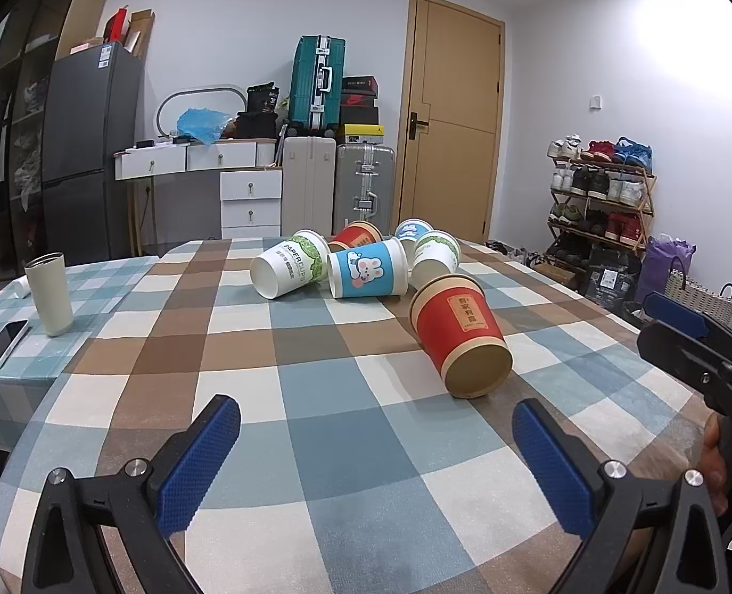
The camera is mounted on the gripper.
Range to pixel (273,492)?
Somewhere near 0.15 m.

When you look at this photo, can you tell me which of the two, pixel (387,231) or pixel (128,155), is positioned farther away from the camera that took it?
Pixel (387,231), I'd say.

Which has the larger depth value, pixel (357,191) or pixel (380,431)?
Pixel (357,191) sits farther back.

Guess how far pixel (513,134) is from the lens.
The camera is 2.42 m from pixel (513,134).

Could you check if pixel (235,212) is closer to the camera than 1 m?
no

If you measured straight from pixel (235,212) to pixel (273,492) with a ruler, what would you get?
1.79 m or so.

